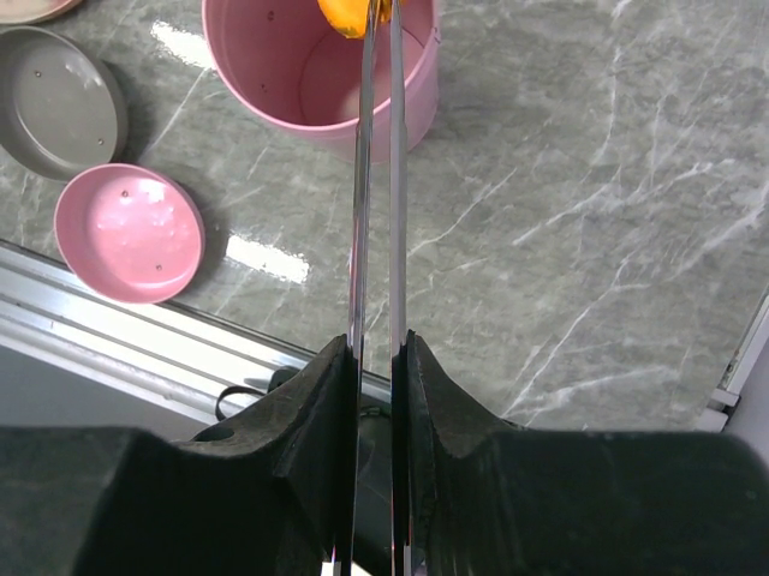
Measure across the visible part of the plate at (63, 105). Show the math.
Real span ≈ 10.7 cm
Edge pixels: (63, 37), (63, 180)
Apparent span = 180 − 37 = 143 px
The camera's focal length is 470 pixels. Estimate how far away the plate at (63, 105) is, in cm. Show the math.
Distance from the camera = focal length × real span / apparent span = 470 × 10.7 / 143 = 35.2 cm
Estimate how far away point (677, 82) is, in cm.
33.9
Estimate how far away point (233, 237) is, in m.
0.39
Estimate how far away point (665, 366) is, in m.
0.37
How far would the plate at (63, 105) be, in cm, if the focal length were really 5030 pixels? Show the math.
Distance from the camera = focal length × real span / apparent span = 5030 × 10.7 / 143 = 376.4 cm
